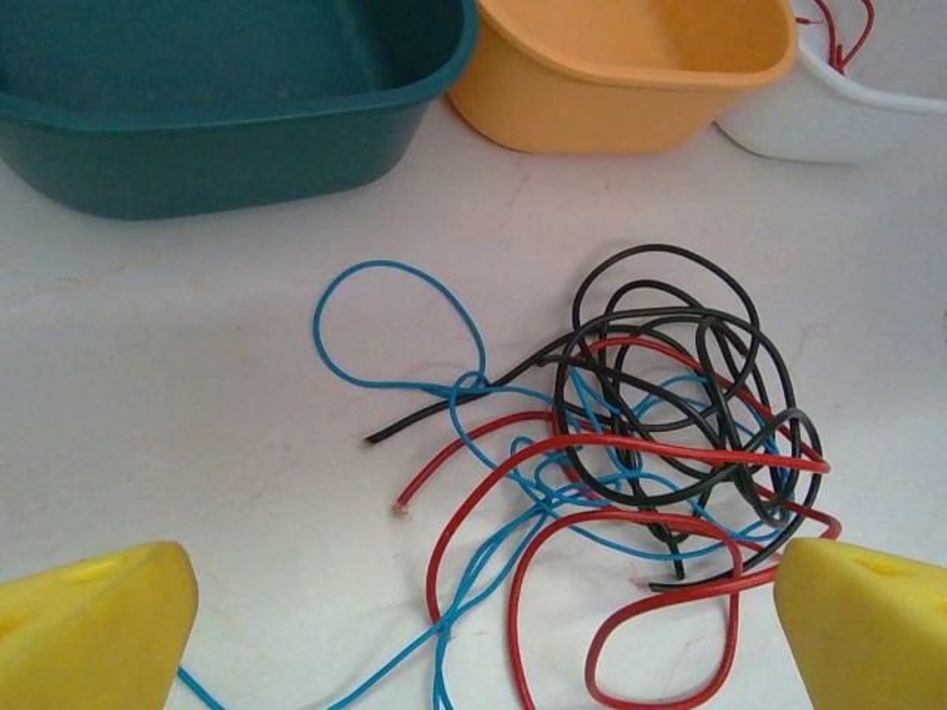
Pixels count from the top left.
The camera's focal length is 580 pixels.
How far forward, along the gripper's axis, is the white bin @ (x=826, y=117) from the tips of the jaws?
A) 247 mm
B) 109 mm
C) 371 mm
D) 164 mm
A) 247 mm
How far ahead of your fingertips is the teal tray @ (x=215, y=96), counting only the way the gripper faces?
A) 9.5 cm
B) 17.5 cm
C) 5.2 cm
B) 17.5 cm
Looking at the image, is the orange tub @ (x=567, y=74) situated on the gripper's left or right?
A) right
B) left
A) right
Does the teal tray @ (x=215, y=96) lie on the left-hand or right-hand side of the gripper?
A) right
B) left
B) left
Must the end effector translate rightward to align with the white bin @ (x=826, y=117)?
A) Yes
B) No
A) Yes
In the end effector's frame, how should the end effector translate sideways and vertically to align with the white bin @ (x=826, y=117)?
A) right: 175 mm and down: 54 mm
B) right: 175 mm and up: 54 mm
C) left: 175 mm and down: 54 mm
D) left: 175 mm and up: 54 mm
B) right: 175 mm and up: 54 mm
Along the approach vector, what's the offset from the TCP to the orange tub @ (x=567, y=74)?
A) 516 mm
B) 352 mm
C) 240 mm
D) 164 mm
D) 164 mm
